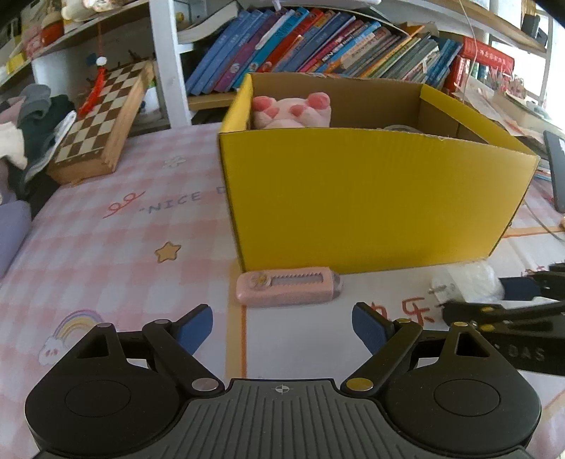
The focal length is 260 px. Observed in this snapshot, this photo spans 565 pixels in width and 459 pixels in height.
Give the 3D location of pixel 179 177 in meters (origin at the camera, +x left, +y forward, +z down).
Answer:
(0.135, 0.315, -0.085)

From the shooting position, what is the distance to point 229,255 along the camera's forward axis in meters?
0.220

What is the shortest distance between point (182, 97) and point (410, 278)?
47.9 cm

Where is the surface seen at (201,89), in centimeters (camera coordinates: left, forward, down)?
(17.8, 47.8, -33.3)

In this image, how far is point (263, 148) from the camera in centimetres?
12.3

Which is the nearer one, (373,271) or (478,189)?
(478,189)

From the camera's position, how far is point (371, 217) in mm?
158

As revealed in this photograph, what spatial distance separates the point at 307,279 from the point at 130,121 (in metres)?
0.423

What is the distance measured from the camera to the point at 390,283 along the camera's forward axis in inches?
7.62

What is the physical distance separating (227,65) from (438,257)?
52.0cm

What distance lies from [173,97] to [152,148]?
11.4cm

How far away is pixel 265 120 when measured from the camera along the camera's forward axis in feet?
0.758

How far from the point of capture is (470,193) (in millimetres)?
146

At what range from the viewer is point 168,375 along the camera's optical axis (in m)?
0.066

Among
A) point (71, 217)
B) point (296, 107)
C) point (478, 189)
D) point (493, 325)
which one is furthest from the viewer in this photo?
point (71, 217)

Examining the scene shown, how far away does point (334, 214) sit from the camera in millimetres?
156

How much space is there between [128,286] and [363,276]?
0.197 m

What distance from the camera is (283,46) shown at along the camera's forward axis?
1.399 feet

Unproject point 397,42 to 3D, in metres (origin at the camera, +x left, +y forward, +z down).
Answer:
(-0.247, 0.410, -0.438)

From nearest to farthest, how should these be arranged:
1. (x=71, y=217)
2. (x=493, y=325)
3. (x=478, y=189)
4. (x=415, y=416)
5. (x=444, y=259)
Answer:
(x=415, y=416) → (x=493, y=325) → (x=478, y=189) → (x=444, y=259) → (x=71, y=217)

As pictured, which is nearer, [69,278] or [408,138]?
[408,138]

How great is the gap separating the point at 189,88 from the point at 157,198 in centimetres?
34.5

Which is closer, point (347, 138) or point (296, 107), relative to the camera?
point (347, 138)
